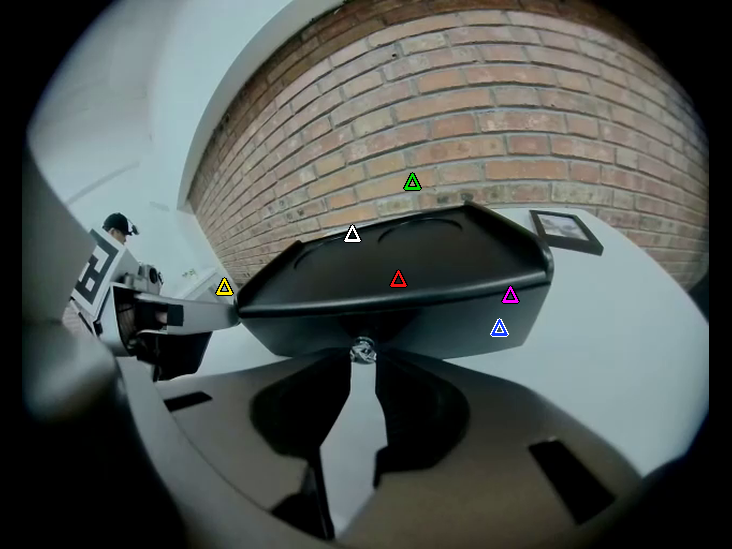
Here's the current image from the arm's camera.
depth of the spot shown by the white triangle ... 20 cm
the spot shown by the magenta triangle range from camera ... 9 cm
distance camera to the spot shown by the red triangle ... 11 cm
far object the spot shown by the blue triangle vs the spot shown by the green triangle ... the spot shown by the green triangle
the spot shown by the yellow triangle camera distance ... 145 cm
